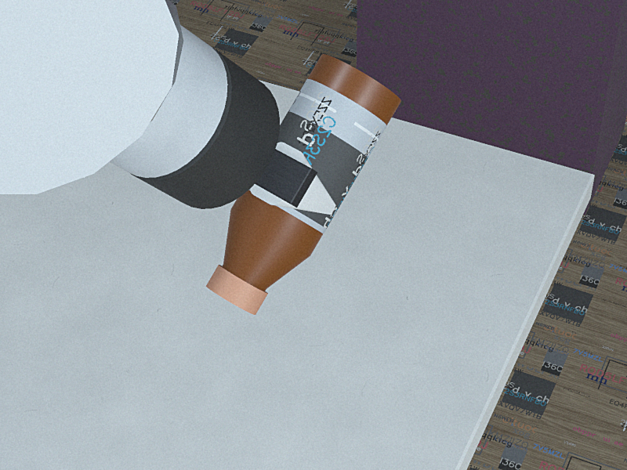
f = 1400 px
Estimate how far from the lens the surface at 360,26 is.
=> The distance from the camera to the surface at 360,26 is 2.3 meters.
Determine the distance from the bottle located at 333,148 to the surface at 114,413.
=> Between the bottle located at 333,148 and the surface at 114,413, the distance is 0.4 meters.
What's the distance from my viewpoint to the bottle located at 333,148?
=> Along the camera's viewing axis, the bottle located at 333,148 is 0.7 meters out.
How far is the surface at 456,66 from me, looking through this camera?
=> The z-distance from the camera to the surface at 456,66 is 2.2 meters.
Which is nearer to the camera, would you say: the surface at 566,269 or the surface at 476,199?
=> For the surface at 566,269 versus the surface at 476,199, closer to the camera is the surface at 476,199.
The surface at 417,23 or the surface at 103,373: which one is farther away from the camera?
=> Between the surface at 417,23 and the surface at 103,373, the more distant from the lens is the surface at 417,23.
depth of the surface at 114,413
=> The z-distance from the camera to the surface at 114,413 is 1.0 meters.
